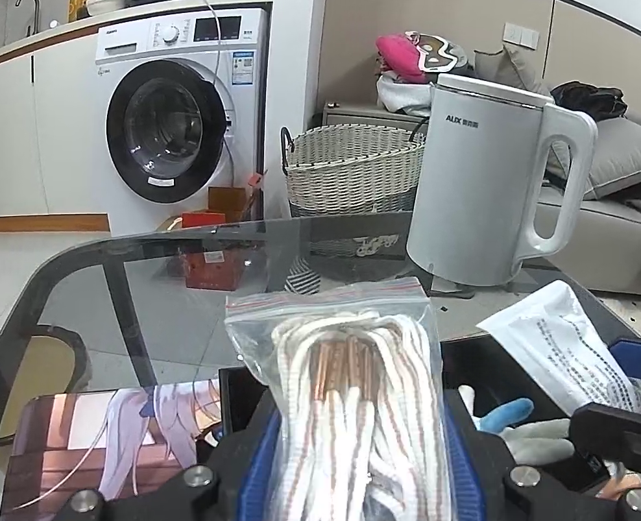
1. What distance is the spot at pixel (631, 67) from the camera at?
Estimated at 141.4cm.
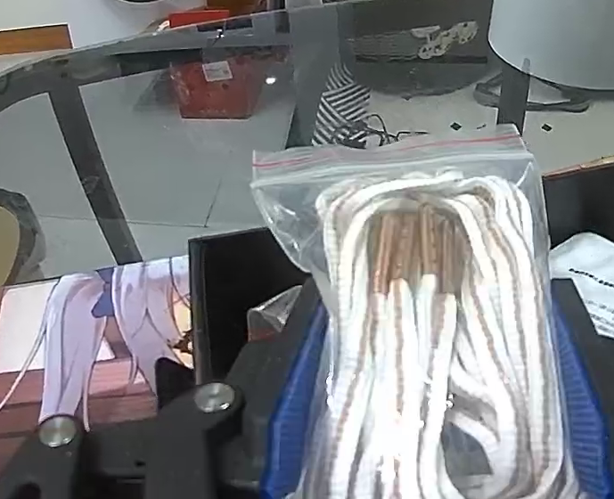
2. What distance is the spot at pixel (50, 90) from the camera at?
Estimated at 44.8cm.
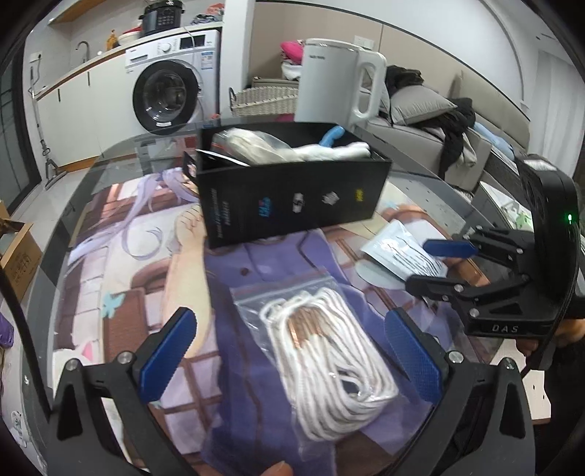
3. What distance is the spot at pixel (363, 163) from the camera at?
Estimated at 18.2cm.
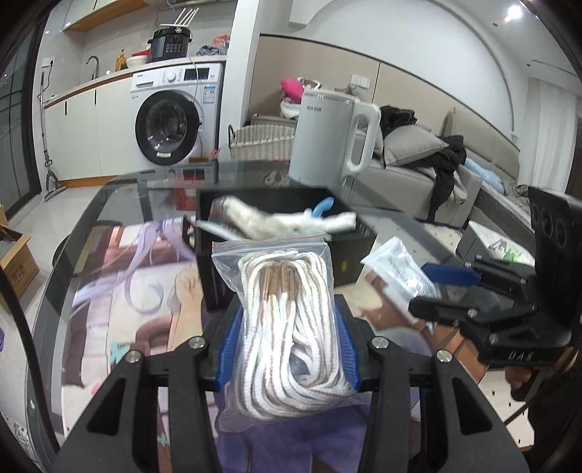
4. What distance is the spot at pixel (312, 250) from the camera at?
Estimated at 14.8cm.
